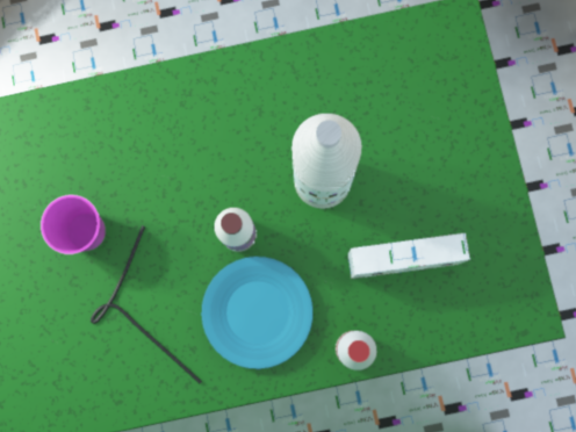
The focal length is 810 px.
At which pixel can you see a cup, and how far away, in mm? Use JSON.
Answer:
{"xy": [72, 225], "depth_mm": 1254}

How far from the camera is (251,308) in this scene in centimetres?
123.1

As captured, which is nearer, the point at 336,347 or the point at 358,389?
the point at 336,347

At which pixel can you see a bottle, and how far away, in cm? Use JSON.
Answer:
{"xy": [235, 229], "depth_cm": 111.9}

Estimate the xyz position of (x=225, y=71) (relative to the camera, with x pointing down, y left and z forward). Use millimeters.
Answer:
(-230, 99, 1287)

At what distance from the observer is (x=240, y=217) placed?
1.14m

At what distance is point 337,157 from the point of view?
0.99m

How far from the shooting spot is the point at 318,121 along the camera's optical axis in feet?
3.29

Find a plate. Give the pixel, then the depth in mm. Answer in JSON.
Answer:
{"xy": [257, 312], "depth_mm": 1229}

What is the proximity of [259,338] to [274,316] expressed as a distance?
0.133ft

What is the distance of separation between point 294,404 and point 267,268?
81.2 cm

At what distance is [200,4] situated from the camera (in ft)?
6.87

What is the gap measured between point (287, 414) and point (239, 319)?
0.79 meters

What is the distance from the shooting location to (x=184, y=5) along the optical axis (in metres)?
2.09

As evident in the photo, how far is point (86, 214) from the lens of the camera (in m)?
1.26

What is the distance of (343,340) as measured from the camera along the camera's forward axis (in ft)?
3.74

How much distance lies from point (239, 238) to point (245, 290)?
0.396ft

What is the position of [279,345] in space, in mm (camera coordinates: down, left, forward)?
(195, 13, 1216)

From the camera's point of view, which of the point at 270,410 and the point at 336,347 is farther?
the point at 270,410
